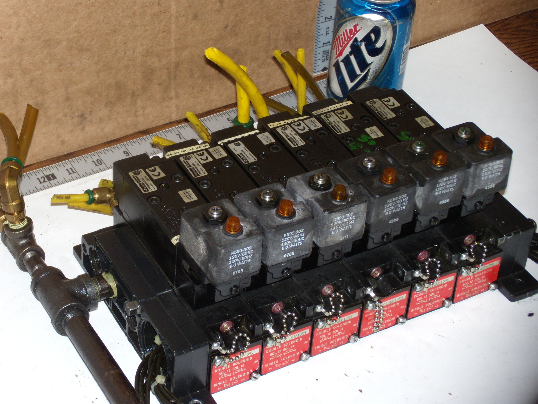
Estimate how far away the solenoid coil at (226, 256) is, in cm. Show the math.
Edges: (189, 209), (240, 292)
Real size ≈ 6.8 cm
Size in pixels = √((240 − 189)² + (292 − 209)²) = 97 px
Focal length ≈ 1250 px
Distance from the camera = focal length × real size ÷ size in pixels = 1250 × 6.8 ÷ 97 = 87.6 cm
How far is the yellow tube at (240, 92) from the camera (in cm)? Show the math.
Edges: (242, 65), (244, 123)
Real size ≈ 4.5 cm
Size in pixels = √((244 − 242)² + (123 − 65)²) = 58 px
Distance from the camera = focal length × real size ÷ size in pixels = 1250 × 4.5 ÷ 58 = 97.0 cm
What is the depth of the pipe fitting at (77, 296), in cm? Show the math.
Edges: (53, 325), (108, 278)
Real size ≈ 5.3 cm
Size in pixels = √((108 − 53)² + (325 − 278)²) = 72 px
Distance from the camera = focal length × real size ÷ size in pixels = 1250 × 5.3 ÷ 72 = 92.0 cm
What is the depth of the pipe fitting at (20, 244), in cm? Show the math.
Edges: (7, 224), (25, 271)
Real size ≈ 3.9 cm
Size in pixels = √((25 − 7)² + (271 − 224)²) = 50 px
Distance from the camera = focal length × real size ÷ size in pixels = 1250 × 3.9 ÷ 50 = 97.5 cm
